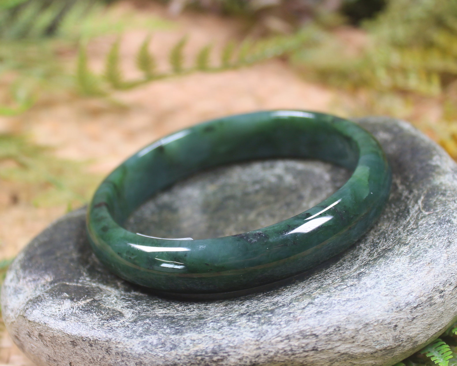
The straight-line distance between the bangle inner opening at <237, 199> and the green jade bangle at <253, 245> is 0.042 meters.
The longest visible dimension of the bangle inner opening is 0.062 meters.
